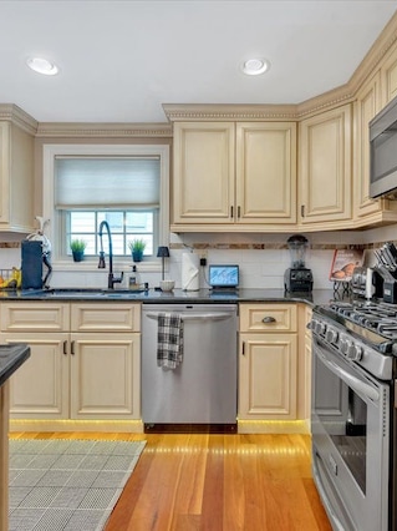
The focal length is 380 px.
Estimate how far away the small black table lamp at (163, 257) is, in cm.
299.2
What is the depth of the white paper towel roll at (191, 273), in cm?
292.6
